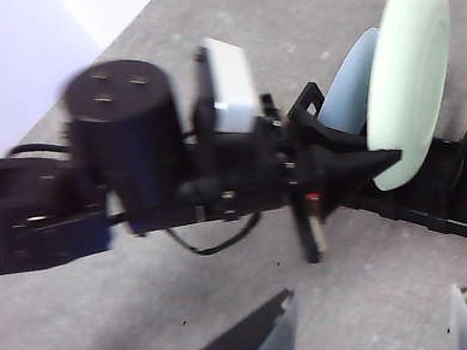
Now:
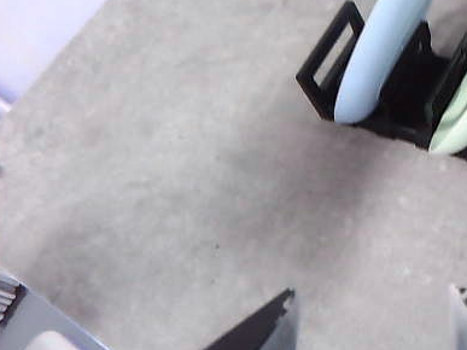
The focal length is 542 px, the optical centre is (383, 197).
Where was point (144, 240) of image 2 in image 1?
[109, 320]
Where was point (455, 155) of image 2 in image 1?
[416, 222]
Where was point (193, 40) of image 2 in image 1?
hidden
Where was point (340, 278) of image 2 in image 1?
[310, 348]
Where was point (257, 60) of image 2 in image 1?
hidden
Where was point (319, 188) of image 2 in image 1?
[286, 260]
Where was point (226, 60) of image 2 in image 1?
hidden
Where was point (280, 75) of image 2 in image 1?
hidden
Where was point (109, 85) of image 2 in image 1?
hidden
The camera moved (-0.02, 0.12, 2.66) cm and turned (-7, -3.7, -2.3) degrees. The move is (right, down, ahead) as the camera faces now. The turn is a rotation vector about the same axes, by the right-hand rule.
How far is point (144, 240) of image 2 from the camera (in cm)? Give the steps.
In image 1: (109, 320)
Lens distortion: small
Corrected for the turn = (109, 320) rotated by (7, 3.7, 2.3) degrees = (153, 240)
Parallax in x = 153 - 144 = 9 px, too small to triangulate
Depth by eye: about 65.4 cm
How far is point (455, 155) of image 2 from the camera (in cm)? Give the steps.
In image 1: (416, 222)
Lens distortion: small
Corrected for the turn = (416, 222) rotated by (7, 3.7, 2.3) degrees = (452, 158)
Parallax in x = 452 - 455 = -3 px, too small to triangulate
Depth by eye: about 58.4 cm
